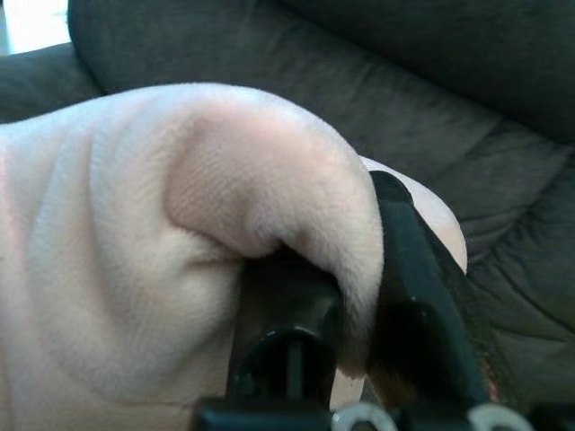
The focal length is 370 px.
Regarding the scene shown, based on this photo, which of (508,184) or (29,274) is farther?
(508,184)

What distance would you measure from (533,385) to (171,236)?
23.87 inches

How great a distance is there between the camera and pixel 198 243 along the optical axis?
6.2 cm

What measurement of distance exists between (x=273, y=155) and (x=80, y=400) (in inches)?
2.33

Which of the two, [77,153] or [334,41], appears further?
[334,41]

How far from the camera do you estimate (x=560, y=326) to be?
1.540 feet

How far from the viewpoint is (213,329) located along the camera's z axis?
6.4 centimetres

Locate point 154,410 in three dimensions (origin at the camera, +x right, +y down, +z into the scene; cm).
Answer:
(-2.6, 3.9, 7.0)

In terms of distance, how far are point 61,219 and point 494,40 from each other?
0.419 meters

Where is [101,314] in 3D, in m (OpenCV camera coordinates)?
(-0.033, 0.019, 0.064)

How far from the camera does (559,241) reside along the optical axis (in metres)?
0.442

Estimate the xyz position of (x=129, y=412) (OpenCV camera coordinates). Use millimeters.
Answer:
(-31, 40, 70)

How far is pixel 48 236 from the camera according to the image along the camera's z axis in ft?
0.217

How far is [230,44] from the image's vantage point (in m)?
0.436

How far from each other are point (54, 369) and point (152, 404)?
0.063 ft

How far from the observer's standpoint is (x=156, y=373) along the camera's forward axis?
6.6 centimetres

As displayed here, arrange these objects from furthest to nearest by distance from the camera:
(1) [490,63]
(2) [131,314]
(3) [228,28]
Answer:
(3) [228,28]
(1) [490,63]
(2) [131,314]

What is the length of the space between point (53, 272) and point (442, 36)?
1.356 ft

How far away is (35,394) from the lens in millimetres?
69

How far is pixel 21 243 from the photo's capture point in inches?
2.72

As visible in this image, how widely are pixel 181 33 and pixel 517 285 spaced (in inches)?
20.95

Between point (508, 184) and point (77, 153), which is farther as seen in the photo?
point (508, 184)

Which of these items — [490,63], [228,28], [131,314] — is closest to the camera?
[131,314]
